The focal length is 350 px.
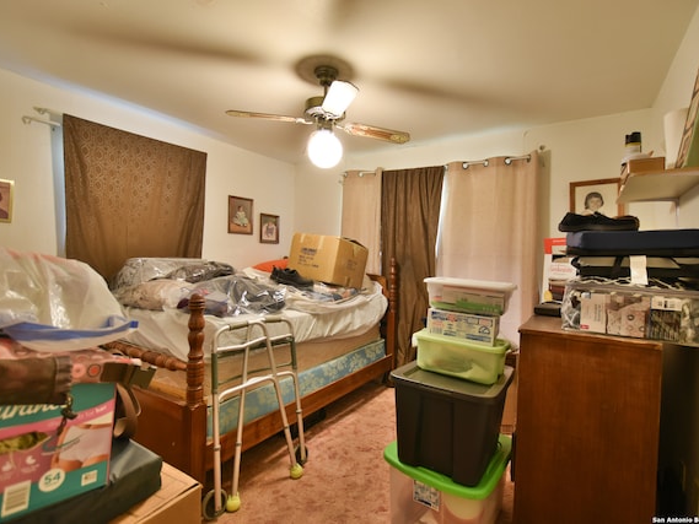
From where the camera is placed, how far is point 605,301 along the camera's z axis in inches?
47.0

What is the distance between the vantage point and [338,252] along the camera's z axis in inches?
118

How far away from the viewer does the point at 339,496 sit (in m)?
1.80

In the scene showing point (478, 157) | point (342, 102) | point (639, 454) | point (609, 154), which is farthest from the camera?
point (478, 157)

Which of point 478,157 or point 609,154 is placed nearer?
point 609,154

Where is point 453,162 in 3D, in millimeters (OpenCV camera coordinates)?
(972, -923, 3221)

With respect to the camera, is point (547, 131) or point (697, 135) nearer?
point (697, 135)

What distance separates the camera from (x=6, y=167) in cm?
233

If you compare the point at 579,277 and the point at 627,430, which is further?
the point at 579,277

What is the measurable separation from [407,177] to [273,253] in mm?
1790

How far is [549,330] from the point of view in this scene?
48.4 inches

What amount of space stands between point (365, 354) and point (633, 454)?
2.05 m

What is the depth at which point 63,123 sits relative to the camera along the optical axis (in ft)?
8.14

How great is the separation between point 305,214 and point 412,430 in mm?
3229

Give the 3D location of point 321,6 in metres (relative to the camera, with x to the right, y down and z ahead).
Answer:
(-0.12, -1.12, 1.55)

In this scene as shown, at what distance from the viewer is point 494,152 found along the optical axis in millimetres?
3122

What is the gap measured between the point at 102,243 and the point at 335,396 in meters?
2.06

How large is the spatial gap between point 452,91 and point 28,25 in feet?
7.65

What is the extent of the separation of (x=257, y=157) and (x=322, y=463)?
10.1 ft

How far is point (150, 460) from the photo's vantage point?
0.77 meters

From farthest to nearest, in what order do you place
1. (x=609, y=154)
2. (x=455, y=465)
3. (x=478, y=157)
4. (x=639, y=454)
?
(x=478, y=157) → (x=609, y=154) → (x=455, y=465) → (x=639, y=454)

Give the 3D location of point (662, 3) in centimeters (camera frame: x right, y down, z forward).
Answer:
(133, -110, 143)

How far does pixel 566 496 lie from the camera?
46.6 inches
